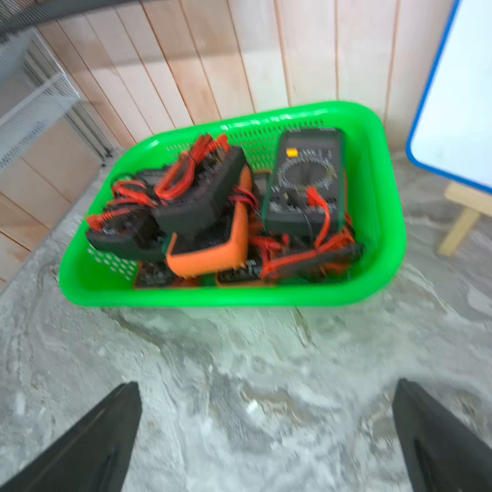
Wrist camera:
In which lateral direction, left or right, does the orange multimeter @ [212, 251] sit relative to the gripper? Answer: left
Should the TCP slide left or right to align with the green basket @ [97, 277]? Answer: left
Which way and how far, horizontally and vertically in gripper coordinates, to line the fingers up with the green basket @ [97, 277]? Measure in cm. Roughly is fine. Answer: left: 21; down: 9
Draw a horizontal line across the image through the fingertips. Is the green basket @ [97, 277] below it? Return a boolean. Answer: False
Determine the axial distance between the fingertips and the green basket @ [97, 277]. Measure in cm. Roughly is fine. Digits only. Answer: 21
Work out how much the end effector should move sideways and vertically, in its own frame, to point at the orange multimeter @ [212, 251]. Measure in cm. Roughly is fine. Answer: left: 6; down: 4
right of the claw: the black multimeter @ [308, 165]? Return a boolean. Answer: True
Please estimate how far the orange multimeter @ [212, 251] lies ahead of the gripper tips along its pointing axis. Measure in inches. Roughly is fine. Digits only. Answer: 7
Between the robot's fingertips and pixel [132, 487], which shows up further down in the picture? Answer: Pixel [132, 487]
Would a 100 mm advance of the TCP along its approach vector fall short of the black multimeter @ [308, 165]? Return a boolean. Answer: True
